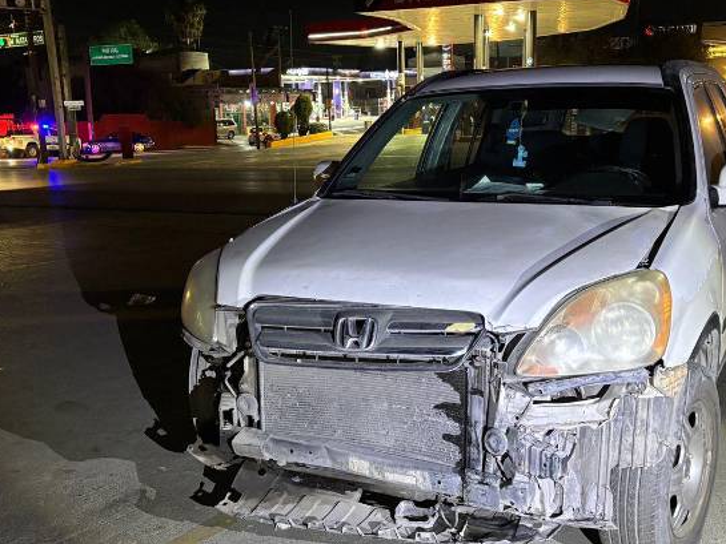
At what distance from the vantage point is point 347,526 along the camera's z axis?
2.97 m

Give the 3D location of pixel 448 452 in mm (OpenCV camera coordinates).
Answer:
(292, 620, 2879)

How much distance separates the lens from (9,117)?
6086 cm

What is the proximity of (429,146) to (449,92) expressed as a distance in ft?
1.86

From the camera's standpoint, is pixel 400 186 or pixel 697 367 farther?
pixel 400 186

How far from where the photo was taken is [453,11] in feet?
93.6

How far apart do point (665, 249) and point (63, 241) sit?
11.0 meters

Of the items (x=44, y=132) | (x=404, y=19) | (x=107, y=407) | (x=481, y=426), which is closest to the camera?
(x=481, y=426)

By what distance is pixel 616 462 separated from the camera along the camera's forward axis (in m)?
2.82

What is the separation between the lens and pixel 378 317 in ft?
9.77

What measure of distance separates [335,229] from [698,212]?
1.57 m

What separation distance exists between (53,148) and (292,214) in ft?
140

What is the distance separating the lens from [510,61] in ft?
176

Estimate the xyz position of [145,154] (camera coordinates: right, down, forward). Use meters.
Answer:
(-11.66, -6.30, 45.50)

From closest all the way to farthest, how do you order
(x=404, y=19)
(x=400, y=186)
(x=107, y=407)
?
(x=400, y=186), (x=107, y=407), (x=404, y=19)

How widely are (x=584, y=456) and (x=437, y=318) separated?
673 millimetres

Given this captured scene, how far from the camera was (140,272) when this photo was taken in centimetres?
990

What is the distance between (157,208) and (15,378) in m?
11.0

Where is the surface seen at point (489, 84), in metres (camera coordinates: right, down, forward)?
(0.71, -1.05, 4.73)

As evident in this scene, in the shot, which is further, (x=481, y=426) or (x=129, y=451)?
(x=129, y=451)

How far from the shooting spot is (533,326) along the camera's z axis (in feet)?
9.28

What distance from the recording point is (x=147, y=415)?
5.25 m

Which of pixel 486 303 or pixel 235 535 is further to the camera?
pixel 235 535
